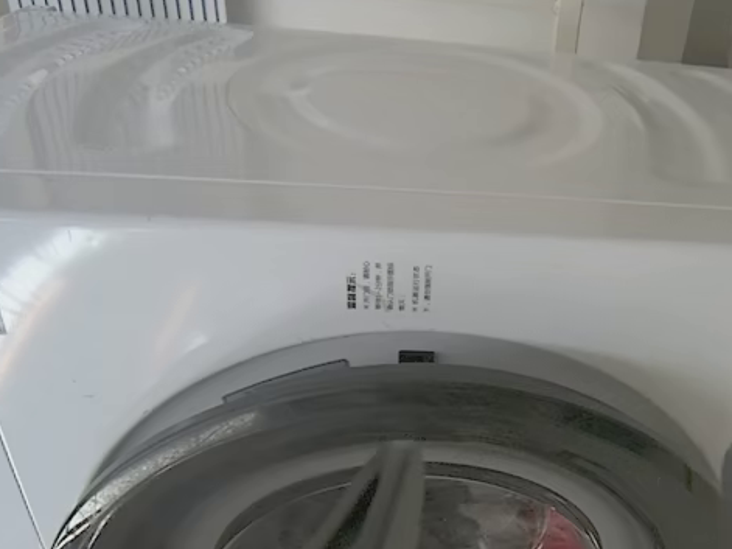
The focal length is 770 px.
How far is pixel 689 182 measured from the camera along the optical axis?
1.627 ft

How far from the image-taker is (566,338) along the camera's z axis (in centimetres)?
44.6

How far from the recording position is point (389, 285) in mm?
438

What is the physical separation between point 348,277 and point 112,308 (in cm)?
12.8

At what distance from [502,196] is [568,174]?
65 mm

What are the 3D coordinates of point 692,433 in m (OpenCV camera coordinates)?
(0.215, 0.103, 0.472)

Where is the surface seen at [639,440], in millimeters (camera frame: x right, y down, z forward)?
(155, 94, 412)

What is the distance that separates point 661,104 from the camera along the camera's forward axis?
2.207 ft

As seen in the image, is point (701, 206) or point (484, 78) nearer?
point (701, 206)

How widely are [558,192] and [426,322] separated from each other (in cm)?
11.9

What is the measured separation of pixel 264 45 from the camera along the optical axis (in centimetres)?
76.9

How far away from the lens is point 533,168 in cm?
50.8

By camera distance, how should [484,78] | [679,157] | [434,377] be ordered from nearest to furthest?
[434,377], [679,157], [484,78]

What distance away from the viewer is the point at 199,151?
0.509 meters

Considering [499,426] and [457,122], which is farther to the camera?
[457,122]

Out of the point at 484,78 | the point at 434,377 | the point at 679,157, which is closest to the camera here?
the point at 434,377

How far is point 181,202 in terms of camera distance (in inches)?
17.55

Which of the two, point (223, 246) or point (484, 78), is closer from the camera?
point (223, 246)

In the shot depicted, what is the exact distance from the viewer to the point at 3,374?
0.480m

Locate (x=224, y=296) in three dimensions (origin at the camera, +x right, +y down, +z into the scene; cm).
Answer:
(-7.6, 1.4, 44.9)

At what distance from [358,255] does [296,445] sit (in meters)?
0.110

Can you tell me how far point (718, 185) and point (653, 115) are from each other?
15.6 cm

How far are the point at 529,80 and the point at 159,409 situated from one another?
0.440 metres
